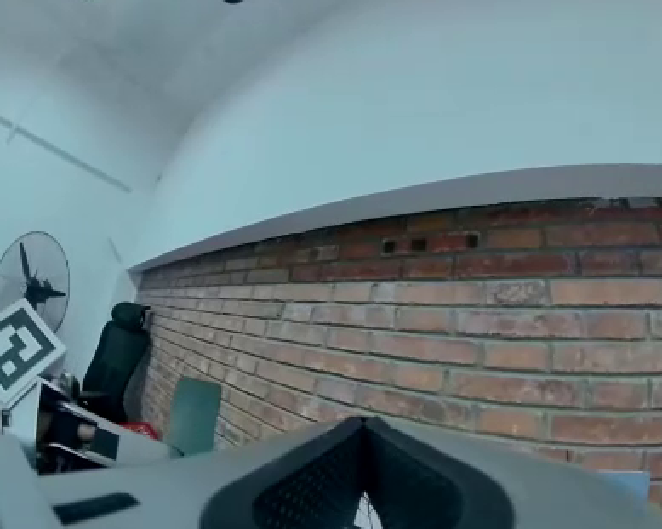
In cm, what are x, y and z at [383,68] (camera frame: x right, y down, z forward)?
(14.8, -61.6, 70.3)

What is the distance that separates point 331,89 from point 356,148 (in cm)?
41.7

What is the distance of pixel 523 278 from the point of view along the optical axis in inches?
15.65

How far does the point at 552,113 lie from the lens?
1.106ft

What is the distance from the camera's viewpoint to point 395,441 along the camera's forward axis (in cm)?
7.9

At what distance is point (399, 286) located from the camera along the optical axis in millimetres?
552

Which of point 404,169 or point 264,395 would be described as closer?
point 404,169

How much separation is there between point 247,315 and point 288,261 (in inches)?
9.31

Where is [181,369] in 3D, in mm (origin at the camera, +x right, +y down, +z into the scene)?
(-682, 454, 1026)

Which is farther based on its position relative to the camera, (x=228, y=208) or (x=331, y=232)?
(x=228, y=208)

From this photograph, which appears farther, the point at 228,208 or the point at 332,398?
the point at 228,208

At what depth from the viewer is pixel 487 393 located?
360mm

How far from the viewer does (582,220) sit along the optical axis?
0.357 m

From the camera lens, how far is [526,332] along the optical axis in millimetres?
360

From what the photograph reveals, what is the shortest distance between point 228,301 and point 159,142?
98.54 inches

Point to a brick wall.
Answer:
(581,358)

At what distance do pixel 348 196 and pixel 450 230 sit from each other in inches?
9.26

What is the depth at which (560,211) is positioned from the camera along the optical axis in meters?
0.390
